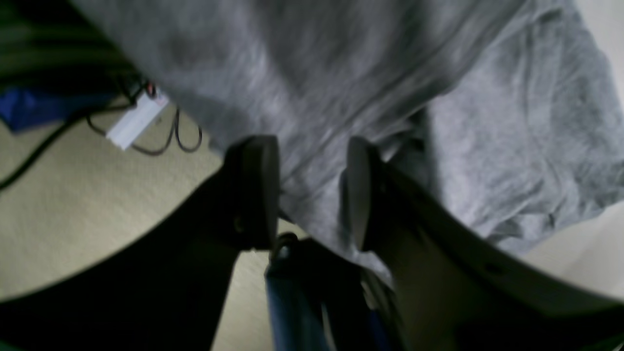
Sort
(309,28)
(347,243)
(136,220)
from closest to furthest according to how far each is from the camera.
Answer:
1. (309,28)
2. (347,243)
3. (136,220)

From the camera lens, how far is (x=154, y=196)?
3.193 ft

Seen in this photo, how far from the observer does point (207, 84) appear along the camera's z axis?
149 mm

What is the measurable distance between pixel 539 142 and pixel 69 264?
142.7cm

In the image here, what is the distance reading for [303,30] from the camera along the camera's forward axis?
14.2 cm

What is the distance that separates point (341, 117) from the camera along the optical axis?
0.161 m

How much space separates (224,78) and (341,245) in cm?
13.6

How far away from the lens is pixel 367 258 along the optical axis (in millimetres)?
206

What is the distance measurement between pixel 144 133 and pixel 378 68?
0.956 meters

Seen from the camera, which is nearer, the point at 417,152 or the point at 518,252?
the point at 417,152

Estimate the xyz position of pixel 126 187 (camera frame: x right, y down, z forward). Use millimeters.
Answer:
(-662, 41, 947)

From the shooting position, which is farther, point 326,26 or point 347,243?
point 347,243

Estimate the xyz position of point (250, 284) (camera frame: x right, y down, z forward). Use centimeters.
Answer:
(-27.4, 47.7, 116.9)

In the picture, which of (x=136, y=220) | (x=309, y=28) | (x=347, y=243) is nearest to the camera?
(x=309, y=28)

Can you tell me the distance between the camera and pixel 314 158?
0.171 meters

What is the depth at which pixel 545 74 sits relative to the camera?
0.576 ft

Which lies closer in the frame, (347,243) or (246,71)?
(246,71)

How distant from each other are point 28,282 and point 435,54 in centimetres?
153.9

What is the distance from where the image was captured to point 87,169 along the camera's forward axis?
90.5cm

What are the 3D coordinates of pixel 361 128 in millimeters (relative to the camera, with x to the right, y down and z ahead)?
(30, -30, 166)

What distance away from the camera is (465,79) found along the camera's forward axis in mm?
165

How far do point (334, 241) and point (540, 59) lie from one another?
0.594 ft

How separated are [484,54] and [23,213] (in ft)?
4.489
